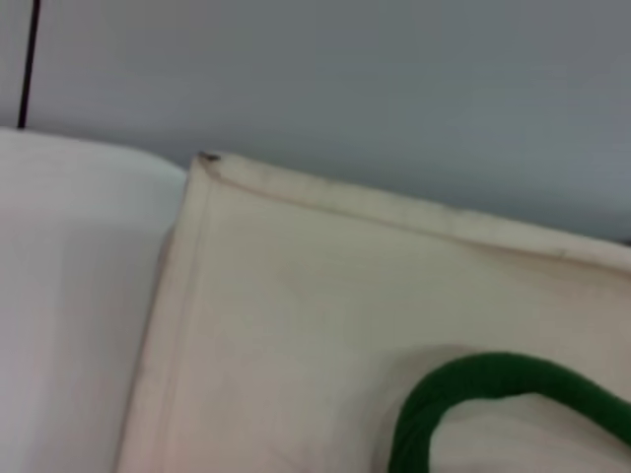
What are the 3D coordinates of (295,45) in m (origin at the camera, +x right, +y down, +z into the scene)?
(-0.005, -0.077, 0.238)

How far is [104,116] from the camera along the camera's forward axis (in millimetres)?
246

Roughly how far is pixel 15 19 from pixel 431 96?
166mm

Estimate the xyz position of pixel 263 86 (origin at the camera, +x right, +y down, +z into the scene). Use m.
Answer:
(-0.019, -0.063, 0.247)

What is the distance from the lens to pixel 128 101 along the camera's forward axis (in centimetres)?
24.3

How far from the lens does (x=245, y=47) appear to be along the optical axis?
0.235m

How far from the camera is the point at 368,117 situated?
266mm

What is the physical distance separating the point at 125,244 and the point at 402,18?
0.144 m

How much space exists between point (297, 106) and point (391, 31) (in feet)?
0.162

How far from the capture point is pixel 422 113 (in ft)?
0.882

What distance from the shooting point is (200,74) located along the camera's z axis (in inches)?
9.44

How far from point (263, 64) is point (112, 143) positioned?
0.072 m

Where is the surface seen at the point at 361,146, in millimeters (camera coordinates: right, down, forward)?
(24, -43, 274)

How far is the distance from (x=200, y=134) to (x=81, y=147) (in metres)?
0.048

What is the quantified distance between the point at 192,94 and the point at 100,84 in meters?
0.035

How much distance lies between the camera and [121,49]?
0.749ft

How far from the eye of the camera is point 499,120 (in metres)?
0.277

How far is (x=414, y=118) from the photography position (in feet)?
0.885
